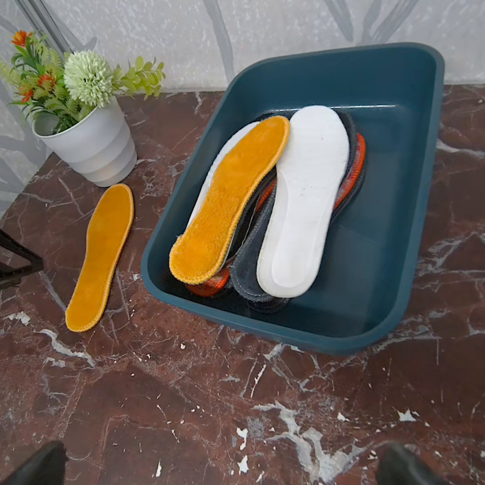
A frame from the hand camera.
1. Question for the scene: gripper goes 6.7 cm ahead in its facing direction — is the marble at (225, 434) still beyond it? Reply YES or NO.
YES.
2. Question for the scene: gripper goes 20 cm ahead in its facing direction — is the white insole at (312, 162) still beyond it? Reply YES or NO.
YES.
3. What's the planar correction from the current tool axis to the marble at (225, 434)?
The in-plane displacement from the gripper axis to the marble at (225, 434) amounts to 0.4 cm to the right and 16.8 cm down.
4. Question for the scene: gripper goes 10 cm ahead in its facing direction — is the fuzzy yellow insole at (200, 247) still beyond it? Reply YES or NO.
YES.
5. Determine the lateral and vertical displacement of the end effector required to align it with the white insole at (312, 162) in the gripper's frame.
Getting the TCP in line with the white insole at (312, 162) takes 9.9 cm to the right and 3.8 cm up.
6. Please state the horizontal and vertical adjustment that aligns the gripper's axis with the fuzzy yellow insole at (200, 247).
To center the fuzzy yellow insole at (200, 247) on the tool axis, the gripper moves 2.2 cm to the left and 3.4 cm down.
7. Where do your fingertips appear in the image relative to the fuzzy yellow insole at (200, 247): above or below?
In the image, the fingertips are below the fuzzy yellow insole at (200, 247).
